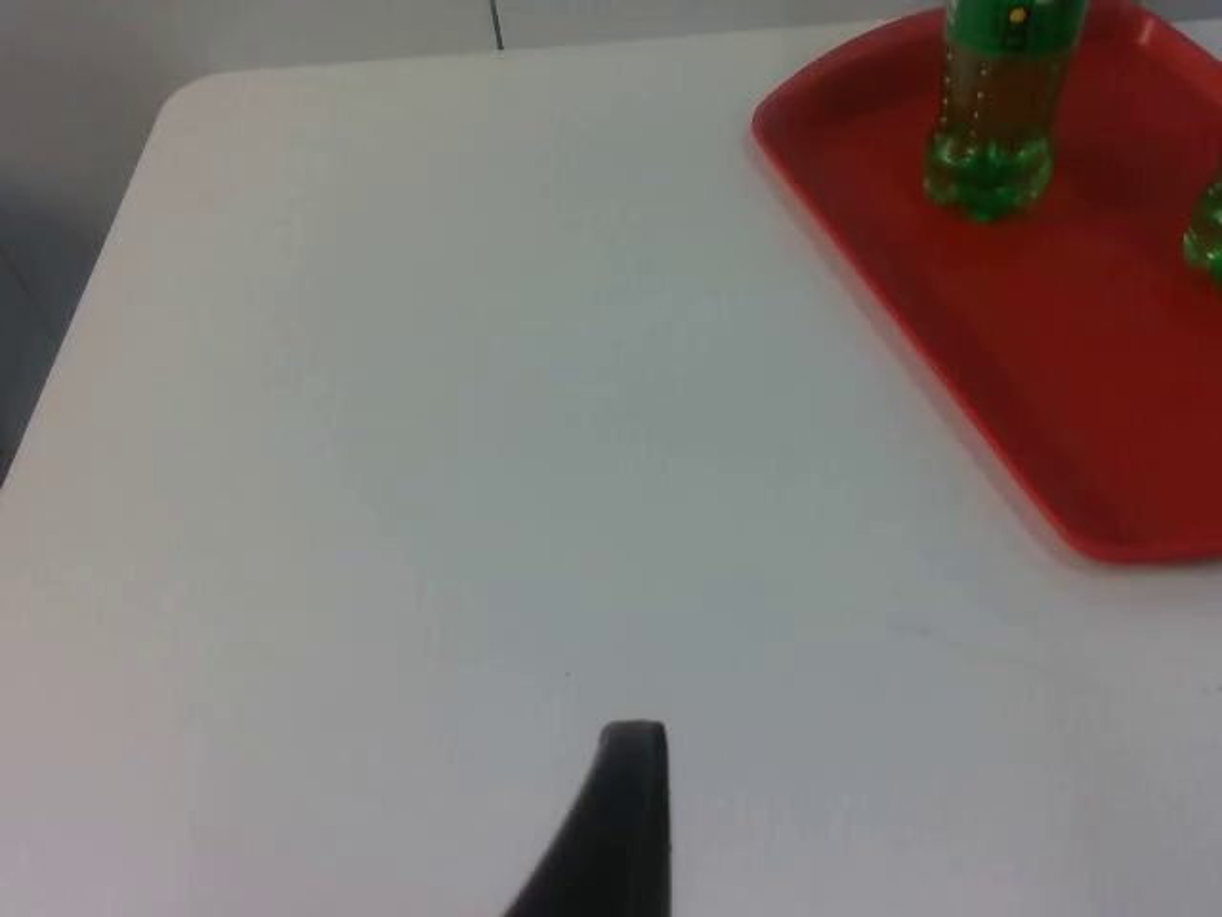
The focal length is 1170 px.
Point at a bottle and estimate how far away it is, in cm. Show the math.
Location: (991, 115)
Endpoints: (942, 97), (1055, 114)
Apparent span = sqrt((1055 - 942)^2 + (114 - 97)^2) = 114 px
Actual span: about 5.3 cm
Depth = focal length * actual span / apparent span = 1170 * 5.3 / 114 = 54.4 cm
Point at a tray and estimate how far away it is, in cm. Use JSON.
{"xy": [1070, 419], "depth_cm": 51.0}
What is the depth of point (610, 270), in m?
0.60
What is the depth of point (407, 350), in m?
0.57
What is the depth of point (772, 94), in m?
0.65
